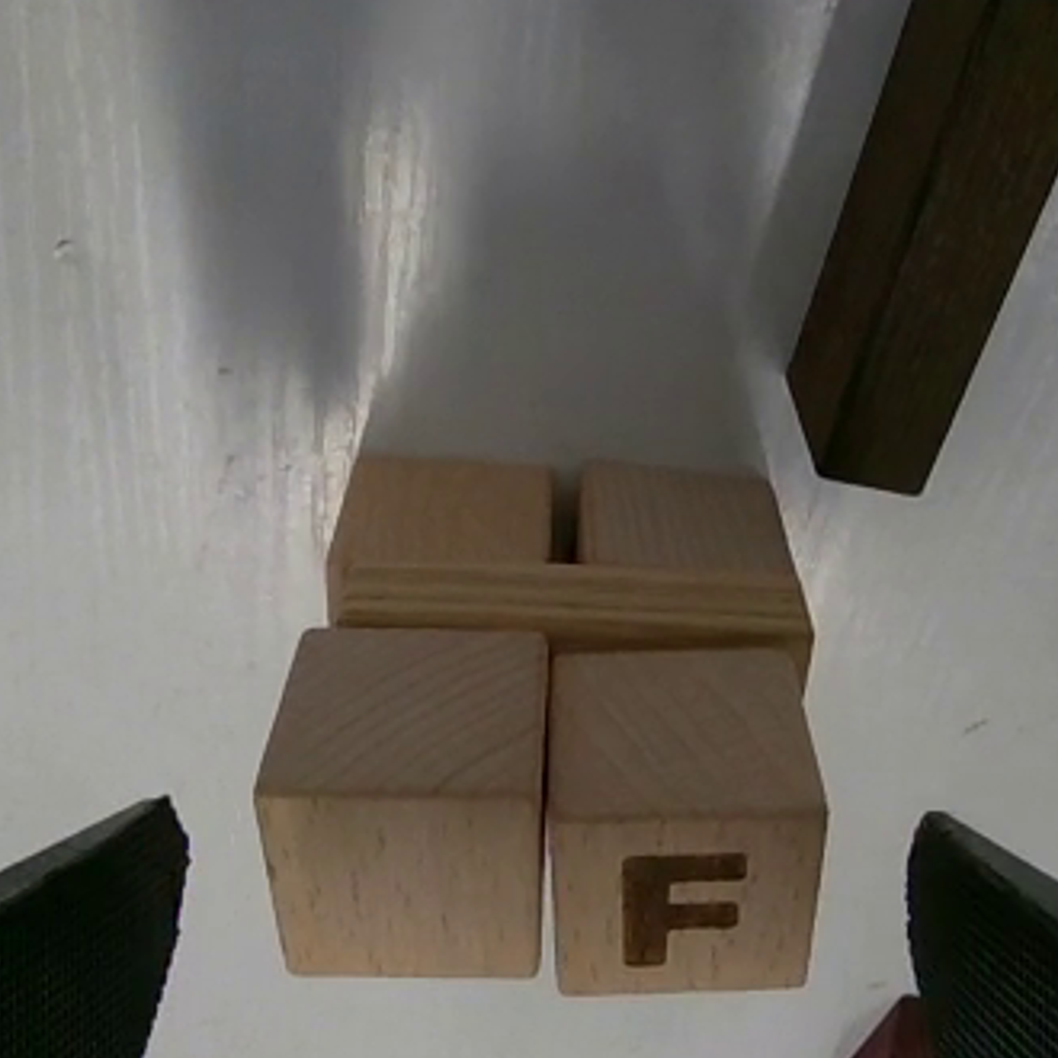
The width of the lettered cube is 2.9 cm.
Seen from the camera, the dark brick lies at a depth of 13.8 cm.
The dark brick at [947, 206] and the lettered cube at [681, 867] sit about 7.9 cm from each other.
